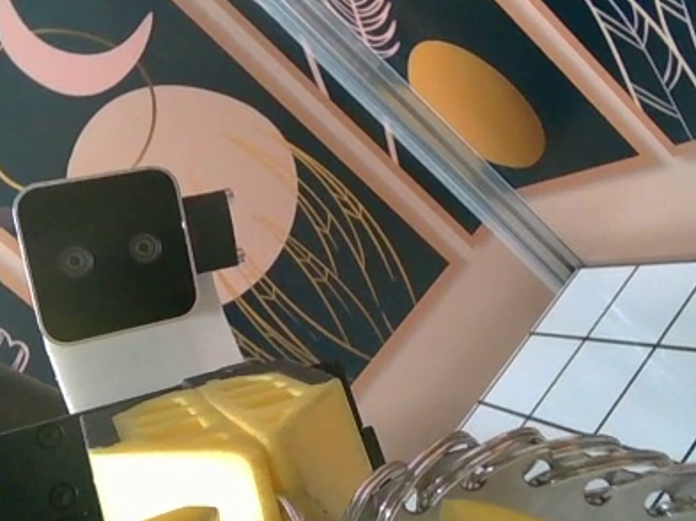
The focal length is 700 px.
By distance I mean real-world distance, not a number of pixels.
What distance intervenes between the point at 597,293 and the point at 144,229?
0.660 meters

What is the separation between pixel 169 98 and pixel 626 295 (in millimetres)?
525

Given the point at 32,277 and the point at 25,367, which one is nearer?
the point at 32,277

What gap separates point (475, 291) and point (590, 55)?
13.77 inches

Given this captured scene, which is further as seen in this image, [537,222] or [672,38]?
[537,222]

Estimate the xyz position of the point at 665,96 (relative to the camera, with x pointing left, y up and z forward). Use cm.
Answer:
(-24.9, 12.9, 56.4)

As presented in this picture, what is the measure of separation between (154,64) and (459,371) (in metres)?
0.499

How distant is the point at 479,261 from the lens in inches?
34.11

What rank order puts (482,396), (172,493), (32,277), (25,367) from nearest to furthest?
(172,493)
(32,277)
(25,367)
(482,396)

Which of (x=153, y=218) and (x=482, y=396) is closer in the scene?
(x=153, y=218)

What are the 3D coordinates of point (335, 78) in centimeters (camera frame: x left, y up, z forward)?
(1.5, 21.1, 82.3)

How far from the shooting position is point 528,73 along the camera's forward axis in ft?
2.147

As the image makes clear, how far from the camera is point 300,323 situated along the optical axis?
0.799 metres

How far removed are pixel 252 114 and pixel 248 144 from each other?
35 millimetres

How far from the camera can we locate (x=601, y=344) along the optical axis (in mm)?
686

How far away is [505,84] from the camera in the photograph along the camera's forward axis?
27.13 inches

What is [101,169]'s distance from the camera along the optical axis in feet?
2.439

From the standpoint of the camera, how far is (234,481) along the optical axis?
0.106 m

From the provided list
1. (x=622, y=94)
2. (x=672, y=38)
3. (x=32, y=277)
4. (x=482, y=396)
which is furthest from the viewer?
(x=482, y=396)

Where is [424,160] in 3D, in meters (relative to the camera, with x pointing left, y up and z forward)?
(-0.090, 0.119, 0.848)

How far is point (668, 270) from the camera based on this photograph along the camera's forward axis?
2.260ft

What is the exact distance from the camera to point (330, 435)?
0.409 ft

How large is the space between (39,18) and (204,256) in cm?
66.0
